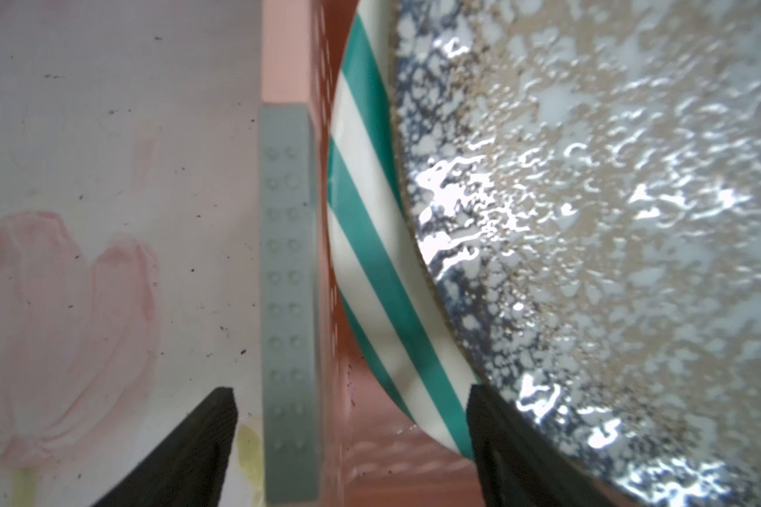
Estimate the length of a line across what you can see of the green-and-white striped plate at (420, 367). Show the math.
True span ≈ 13.5 cm
Edge pixels: (346, 45), (428, 433)
Span in pixels = √((428 − 346)² + (433 − 45)²) = 397 px
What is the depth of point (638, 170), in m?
0.10
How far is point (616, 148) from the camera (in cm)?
9.6
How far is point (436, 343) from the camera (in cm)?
11.4
